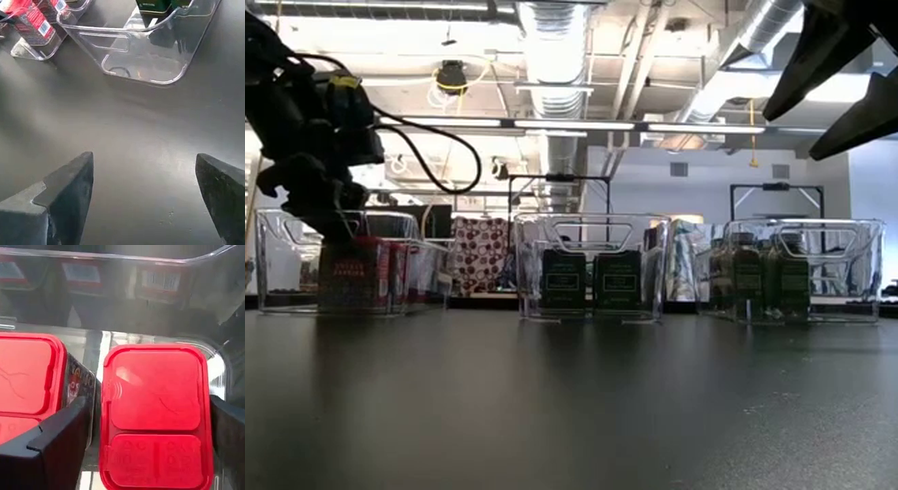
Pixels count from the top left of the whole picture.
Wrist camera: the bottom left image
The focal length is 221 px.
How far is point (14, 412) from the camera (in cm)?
9.7
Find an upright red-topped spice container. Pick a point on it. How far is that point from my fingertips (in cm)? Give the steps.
Where the fingertips would meet: at (146, 408), depth ≈ 11.0 cm
Upright red-topped spice container: at (156, 405), depth ≈ 9.5 cm
Ahead = object depth − fingertip depth = 9.5 − 11.0 = -1.5 cm
Right of the fingertips ≈ 0.3 cm
Down from the fingertips ≈ -0.4 cm
Total distance = √(ahead² + right² + down²) = √((-1.5)² + 0.3² + (-0.4)²) = 1.6 cm
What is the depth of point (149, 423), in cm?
9.3
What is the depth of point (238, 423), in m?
0.08
